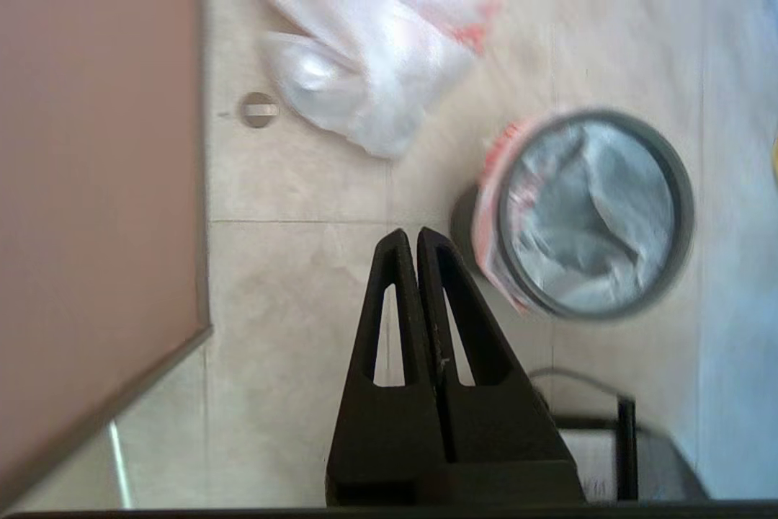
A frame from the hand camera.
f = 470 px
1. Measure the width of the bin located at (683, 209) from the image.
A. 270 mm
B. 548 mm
A. 270 mm
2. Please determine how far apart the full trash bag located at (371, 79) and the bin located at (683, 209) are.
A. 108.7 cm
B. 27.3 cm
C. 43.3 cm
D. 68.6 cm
C. 43.3 cm
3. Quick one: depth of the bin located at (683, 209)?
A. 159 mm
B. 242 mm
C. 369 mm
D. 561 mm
D. 561 mm
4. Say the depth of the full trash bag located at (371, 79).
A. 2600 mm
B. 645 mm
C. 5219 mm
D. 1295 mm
B. 645 mm
